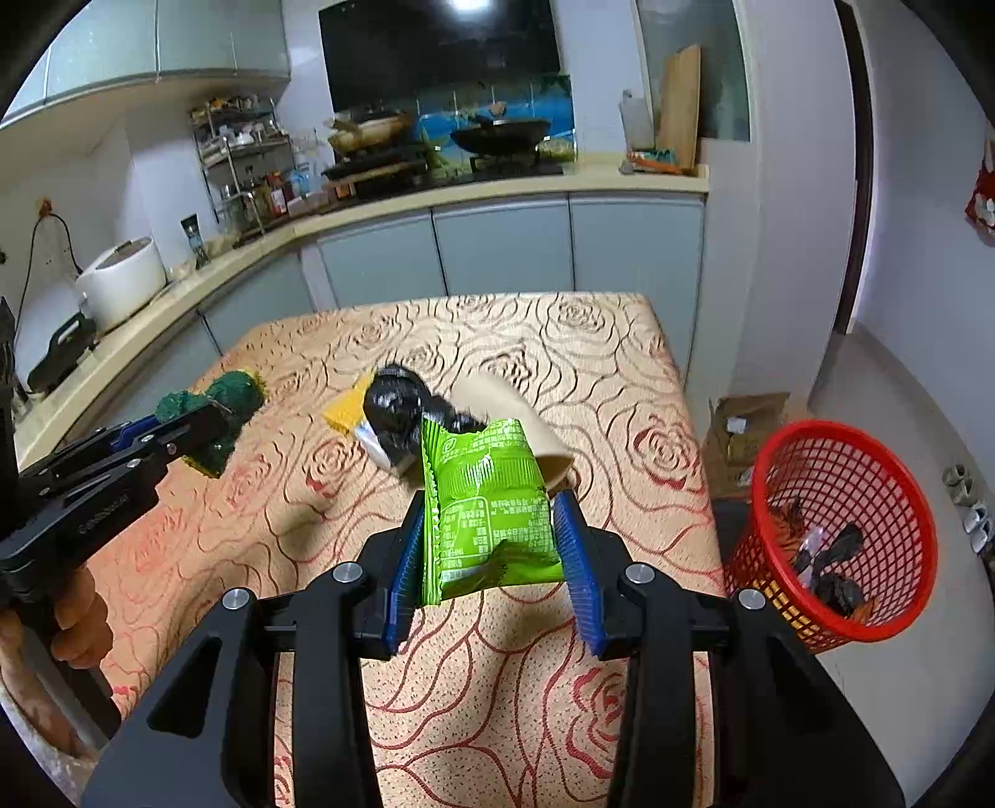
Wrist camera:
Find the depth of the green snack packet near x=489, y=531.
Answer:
Roughly 9.6 cm from the viewpoint.
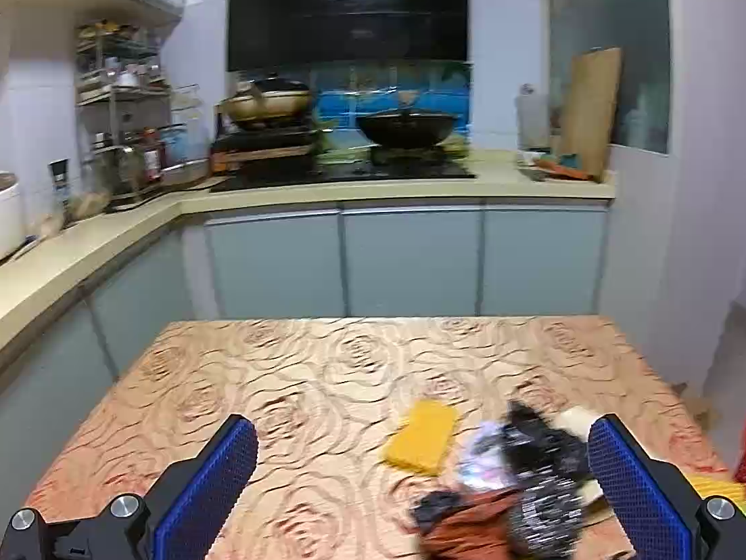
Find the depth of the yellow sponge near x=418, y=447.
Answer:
Roughly 33.0 cm from the viewpoint.
